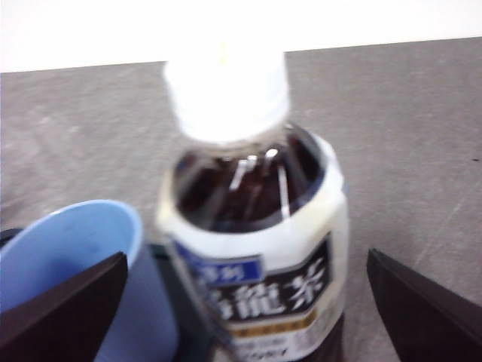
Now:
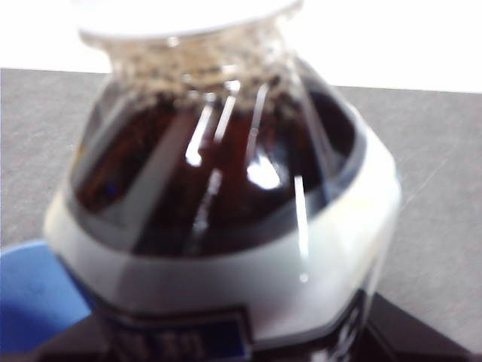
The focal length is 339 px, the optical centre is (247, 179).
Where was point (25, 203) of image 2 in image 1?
[106, 176]
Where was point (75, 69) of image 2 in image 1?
[148, 55]
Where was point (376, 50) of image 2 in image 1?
out of view
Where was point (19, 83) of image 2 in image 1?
[102, 73]
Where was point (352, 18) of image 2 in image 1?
out of view
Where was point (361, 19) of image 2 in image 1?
out of view
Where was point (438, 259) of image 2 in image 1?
out of view
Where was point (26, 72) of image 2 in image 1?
[108, 62]
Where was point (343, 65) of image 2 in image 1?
[424, 13]
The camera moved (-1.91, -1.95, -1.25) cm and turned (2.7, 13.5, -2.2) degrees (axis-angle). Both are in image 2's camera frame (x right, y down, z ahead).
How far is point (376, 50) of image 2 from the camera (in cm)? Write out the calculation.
Match in image 1: out of view, so can't triangulate
Depth by eye ~ 54.7 cm
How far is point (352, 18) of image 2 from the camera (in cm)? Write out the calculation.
Match in image 1: out of view, so can't triangulate
Depth by eye ~ 52.0 cm
